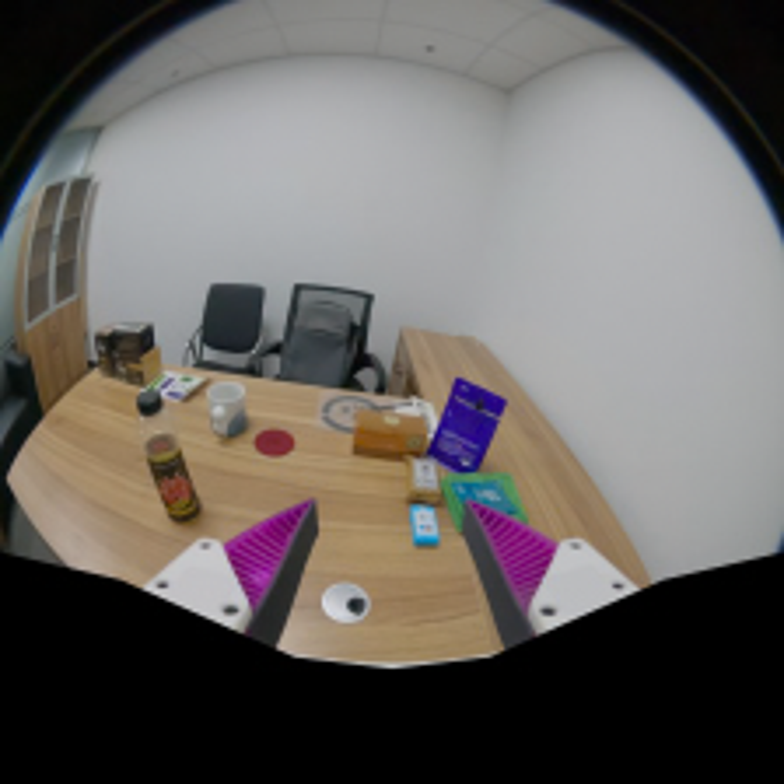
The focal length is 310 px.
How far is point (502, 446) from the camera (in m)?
0.787
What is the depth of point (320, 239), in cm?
160.3
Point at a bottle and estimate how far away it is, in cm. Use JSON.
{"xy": [169, 481], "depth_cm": 33.9}
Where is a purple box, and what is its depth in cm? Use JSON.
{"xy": [470, 428], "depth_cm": 63.6}
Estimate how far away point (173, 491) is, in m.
0.347
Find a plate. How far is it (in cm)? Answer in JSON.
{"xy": [341, 411], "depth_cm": 78.4}
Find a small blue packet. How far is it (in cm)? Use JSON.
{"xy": [425, 526], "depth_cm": 48.5}
